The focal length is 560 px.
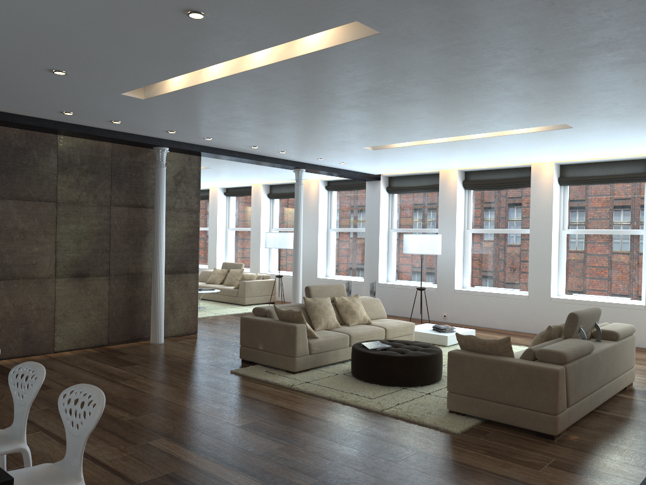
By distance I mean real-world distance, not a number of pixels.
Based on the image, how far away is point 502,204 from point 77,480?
944 centimetres

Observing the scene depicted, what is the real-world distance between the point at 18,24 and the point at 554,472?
4793 millimetres

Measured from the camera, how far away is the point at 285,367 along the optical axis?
657 centimetres

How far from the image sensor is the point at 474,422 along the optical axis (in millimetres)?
4896

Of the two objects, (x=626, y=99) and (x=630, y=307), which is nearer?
(x=626, y=99)

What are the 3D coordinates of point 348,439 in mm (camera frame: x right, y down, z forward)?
(204, 1573, 4477)

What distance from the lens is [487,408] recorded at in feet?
16.0

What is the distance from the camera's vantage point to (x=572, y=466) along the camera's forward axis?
4028 mm

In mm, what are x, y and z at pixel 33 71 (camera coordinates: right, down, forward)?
(-2508, -1485, 4852)

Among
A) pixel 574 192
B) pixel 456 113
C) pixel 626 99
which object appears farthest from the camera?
pixel 574 192

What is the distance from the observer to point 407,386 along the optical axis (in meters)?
6.06

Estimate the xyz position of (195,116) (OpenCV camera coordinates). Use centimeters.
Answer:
(-150, -147, 655)

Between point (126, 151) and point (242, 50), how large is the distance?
4.55 m

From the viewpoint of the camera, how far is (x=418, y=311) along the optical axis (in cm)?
1144

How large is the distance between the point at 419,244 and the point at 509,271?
1.91m

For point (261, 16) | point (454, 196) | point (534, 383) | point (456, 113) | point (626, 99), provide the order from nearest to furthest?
point (261, 16)
point (534, 383)
point (626, 99)
point (456, 113)
point (454, 196)

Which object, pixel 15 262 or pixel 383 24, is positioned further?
pixel 15 262

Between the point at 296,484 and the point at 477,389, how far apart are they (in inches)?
80.8

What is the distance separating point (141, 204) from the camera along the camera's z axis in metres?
8.34

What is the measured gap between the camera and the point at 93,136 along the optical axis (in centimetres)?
742

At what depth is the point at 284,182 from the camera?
14.1 meters

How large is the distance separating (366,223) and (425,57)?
8157 mm

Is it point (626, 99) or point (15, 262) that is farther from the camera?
point (15, 262)
